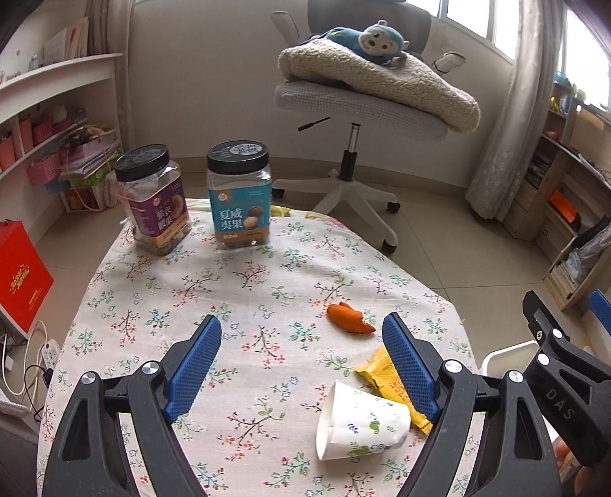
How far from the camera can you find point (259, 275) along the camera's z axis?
0.360m

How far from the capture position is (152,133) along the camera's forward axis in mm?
993

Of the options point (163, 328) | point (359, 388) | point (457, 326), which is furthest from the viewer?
point (457, 326)

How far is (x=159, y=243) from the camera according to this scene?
0.349 metres

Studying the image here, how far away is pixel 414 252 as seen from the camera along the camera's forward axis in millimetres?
878

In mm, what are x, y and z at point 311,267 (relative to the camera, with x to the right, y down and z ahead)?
(9, 29, 376)

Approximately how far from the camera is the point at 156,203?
310mm

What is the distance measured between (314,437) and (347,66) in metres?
0.684

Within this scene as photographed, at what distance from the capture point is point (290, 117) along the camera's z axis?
1065 millimetres

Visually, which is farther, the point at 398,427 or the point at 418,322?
the point at 418,322

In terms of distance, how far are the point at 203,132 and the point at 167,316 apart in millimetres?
1082

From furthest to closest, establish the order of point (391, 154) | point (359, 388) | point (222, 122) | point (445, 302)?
point (391, 154) > point (222, 122) > point (445, 302) > point (359, 388)

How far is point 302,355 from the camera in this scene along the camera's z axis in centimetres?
27.5

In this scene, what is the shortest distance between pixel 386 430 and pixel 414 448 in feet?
0.266

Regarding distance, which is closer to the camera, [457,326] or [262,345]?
[262,345]

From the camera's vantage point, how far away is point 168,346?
0.827 ft

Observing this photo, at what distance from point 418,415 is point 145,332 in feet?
1.177

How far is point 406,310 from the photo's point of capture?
34.2 centimetres

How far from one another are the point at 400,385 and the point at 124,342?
361 millimetres

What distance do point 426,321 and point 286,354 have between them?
0.216 m

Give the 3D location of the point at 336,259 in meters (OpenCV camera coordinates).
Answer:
(0.052, 0.018, 0.405)

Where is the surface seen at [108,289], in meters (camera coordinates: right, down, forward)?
(-0.320, 0.064, 0.295)

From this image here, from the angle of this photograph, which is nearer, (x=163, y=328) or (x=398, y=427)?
(x=398, y=427)
